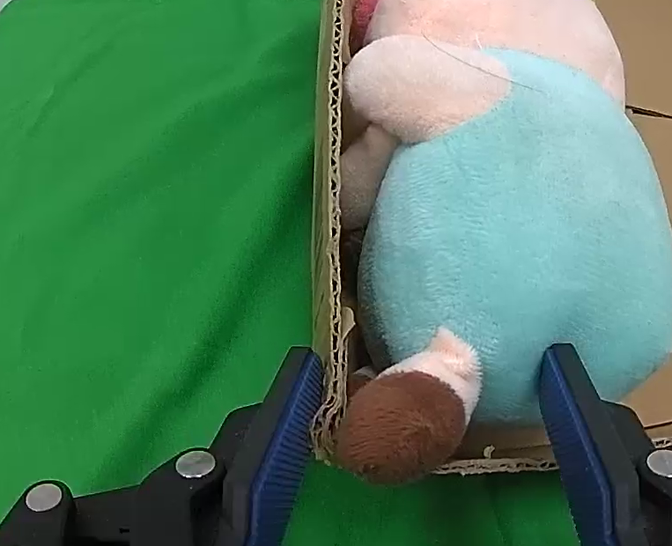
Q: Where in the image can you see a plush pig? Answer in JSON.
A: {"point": [520, 205]}
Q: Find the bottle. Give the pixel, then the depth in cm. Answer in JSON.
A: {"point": null, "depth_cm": null}
